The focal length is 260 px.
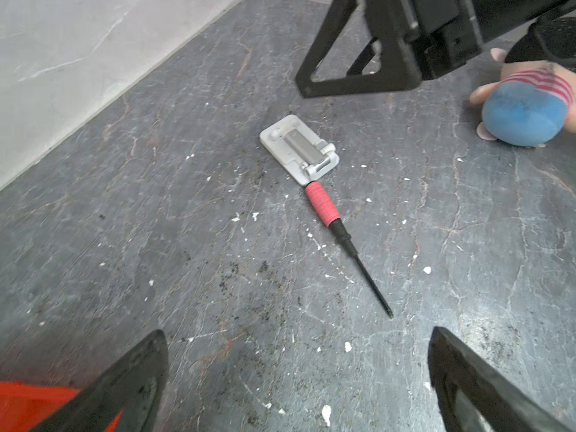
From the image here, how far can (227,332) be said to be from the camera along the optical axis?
27.2 centimetres

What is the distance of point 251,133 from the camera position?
399 mm

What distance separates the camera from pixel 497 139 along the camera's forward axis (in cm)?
34.4

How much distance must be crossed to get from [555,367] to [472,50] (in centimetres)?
26.8

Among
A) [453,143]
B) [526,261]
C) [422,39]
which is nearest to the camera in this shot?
[422,39]

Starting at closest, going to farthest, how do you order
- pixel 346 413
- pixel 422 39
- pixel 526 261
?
pixel 422 39 → pixel 346 413 → pixel 526 261

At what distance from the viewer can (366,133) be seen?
0.374m

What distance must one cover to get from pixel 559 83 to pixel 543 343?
0.275 m

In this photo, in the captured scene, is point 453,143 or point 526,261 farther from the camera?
point 453,143

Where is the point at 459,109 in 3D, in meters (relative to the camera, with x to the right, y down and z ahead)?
(0.260, -0.152, 0.379)

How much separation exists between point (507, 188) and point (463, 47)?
0.876 ft

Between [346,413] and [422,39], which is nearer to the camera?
[422,39]

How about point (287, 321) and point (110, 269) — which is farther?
point (110, 269)

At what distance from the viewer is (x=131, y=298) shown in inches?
11.78

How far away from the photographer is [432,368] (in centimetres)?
9.7

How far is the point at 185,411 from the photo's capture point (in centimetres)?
24.6

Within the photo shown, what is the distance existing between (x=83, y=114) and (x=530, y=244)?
26.81 inches

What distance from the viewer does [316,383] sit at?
24.4 cm

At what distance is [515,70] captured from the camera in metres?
0.331

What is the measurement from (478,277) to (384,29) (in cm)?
25.4

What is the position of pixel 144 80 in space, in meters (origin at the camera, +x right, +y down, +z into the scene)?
(-0.269, -0.238, 0.490)

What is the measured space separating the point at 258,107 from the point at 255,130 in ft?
0.167

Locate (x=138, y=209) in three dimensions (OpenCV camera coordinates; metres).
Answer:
(-0.195, -0.010, 0.353)
